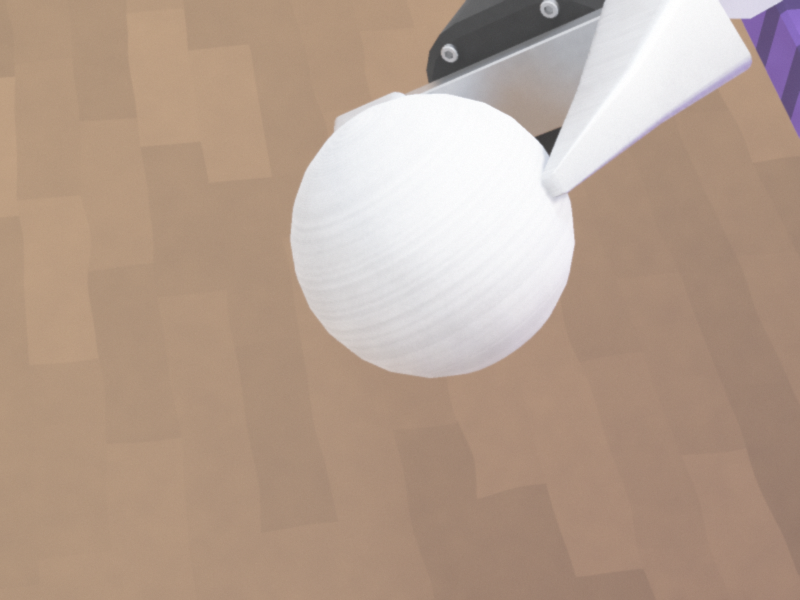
The range from the camera to the ball located at (431, 236) is 0.36 metres.
The difference in camera distance, point (733, 92) minus point (284, 538), is 0.38 metres.
Of point (346, 289) and point (626, 403), the one nearer the lens is point (346, 289).
In this photo, of point (467, 380) and point (490, 277), the one closer to the camera is point (490, 277).
